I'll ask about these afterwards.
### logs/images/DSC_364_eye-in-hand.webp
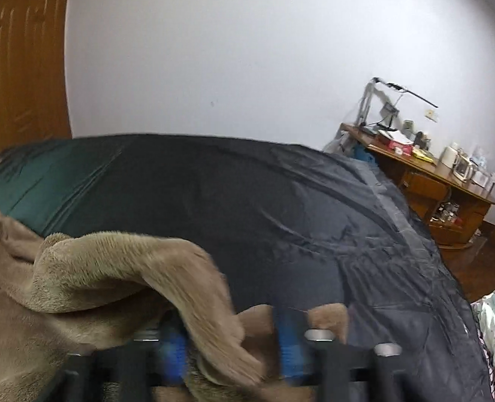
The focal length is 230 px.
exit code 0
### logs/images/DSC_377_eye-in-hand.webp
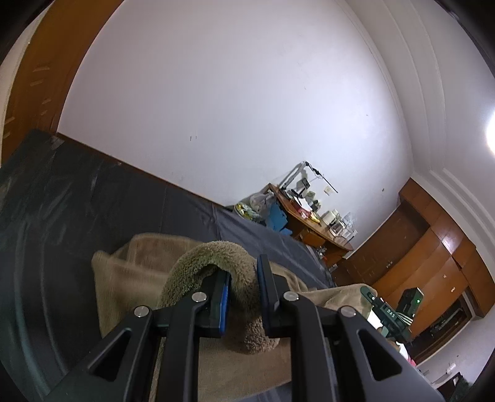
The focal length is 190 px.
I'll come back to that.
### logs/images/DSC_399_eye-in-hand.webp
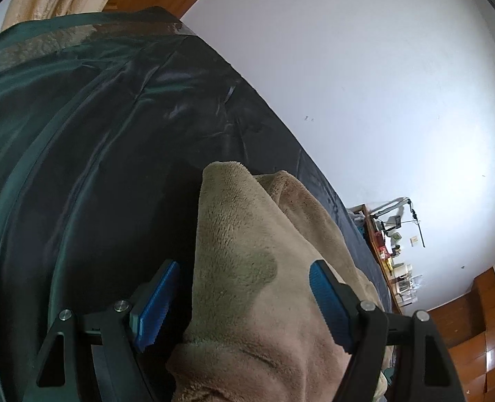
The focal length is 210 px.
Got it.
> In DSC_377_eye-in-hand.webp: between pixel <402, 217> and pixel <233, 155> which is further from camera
Pixel <402, 217>
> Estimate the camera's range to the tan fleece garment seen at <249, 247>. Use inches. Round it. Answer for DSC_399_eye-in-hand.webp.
~5 inches
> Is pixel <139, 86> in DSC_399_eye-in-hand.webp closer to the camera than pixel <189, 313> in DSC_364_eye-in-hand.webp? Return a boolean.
False
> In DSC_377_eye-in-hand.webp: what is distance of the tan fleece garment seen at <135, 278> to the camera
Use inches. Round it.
~8 inches
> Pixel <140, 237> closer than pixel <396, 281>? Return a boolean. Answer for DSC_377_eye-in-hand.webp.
True
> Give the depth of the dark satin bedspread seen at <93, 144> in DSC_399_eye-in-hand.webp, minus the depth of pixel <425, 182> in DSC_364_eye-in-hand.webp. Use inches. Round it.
-43 inches
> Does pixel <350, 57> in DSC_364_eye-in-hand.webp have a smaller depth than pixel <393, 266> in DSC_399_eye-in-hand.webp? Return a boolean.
True
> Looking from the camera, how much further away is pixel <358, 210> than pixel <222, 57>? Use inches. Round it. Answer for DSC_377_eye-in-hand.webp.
~68 inches
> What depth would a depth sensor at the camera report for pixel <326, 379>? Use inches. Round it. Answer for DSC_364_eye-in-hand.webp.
~2 inches
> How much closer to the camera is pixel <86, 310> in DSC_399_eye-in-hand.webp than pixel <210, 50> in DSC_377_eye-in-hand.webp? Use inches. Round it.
39 inches
